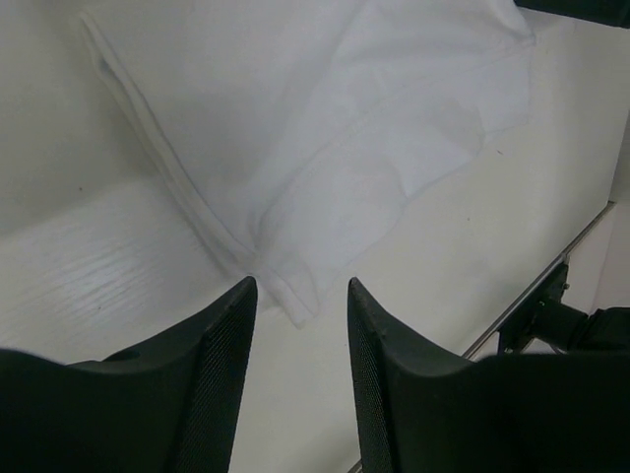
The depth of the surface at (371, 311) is 11 cm.
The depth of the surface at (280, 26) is 20 cm.
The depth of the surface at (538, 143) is 42 cm.
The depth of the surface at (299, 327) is 28 cm.
